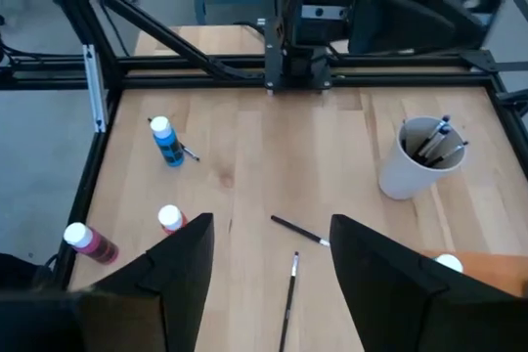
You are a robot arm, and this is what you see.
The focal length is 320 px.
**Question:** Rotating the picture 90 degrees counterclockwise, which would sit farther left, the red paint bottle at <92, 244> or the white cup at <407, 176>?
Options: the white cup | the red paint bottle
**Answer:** the white cup

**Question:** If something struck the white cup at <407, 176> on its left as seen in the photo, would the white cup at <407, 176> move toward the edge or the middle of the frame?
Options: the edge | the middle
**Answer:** the edge

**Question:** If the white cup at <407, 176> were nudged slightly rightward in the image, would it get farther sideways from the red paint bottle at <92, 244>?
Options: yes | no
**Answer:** yes

